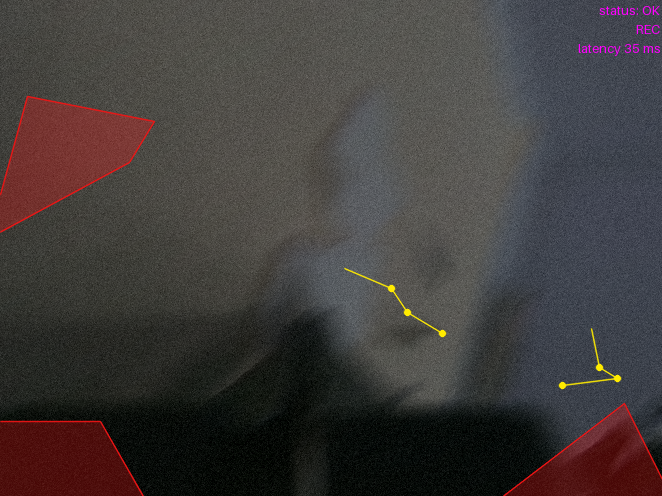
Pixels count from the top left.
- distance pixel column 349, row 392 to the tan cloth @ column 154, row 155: 6.9 cm
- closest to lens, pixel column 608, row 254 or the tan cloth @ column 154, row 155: The tan cloth @ column 154, row 155
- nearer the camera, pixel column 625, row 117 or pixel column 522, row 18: Pixel column 522, row 18
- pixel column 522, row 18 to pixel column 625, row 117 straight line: 28.6 cm
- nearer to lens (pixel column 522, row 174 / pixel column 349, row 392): Pixel column 349, row 392
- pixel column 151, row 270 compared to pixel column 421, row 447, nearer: Pixel column 421, row 447
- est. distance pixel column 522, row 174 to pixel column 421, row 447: 66.3 cm
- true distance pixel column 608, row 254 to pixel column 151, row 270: 96.2 cm
